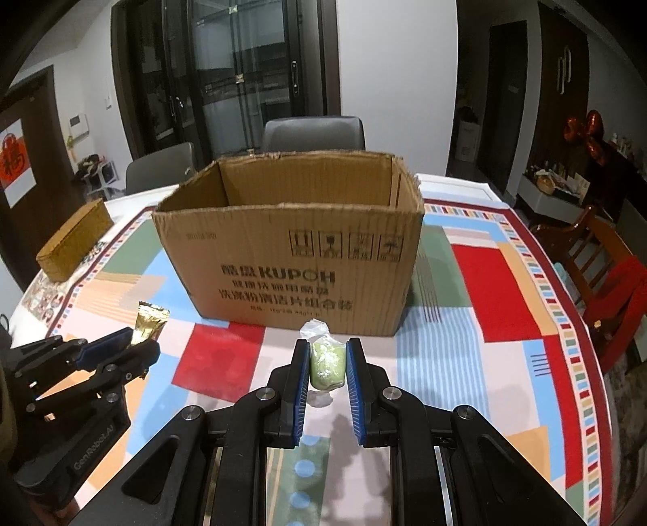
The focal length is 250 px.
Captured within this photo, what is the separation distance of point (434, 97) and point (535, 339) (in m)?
1.231

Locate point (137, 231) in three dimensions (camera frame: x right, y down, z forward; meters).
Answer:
(-0.466, -0.117, 0.475)

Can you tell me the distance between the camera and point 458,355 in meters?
0.235

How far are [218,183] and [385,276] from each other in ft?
0.811

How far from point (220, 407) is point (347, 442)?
127 millimetres

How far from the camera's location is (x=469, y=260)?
0.342 metres

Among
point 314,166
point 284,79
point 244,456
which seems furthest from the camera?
point 284,79

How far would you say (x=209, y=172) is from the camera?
0.876 feet

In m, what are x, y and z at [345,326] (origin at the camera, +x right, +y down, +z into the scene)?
(0.019, 0.047, 0.248)

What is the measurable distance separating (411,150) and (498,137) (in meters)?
2.051

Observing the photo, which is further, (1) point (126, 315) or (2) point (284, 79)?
(2) point (284, 79)

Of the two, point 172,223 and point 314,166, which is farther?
point 314,166

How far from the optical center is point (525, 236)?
388mm

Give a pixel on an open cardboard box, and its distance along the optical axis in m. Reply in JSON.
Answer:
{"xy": [289, 259], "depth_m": 0.193}

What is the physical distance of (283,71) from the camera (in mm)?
1004

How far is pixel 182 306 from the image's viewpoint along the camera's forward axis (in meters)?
0.301

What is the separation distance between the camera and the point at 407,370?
23.2 cm

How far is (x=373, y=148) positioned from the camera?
118.7 centimetres
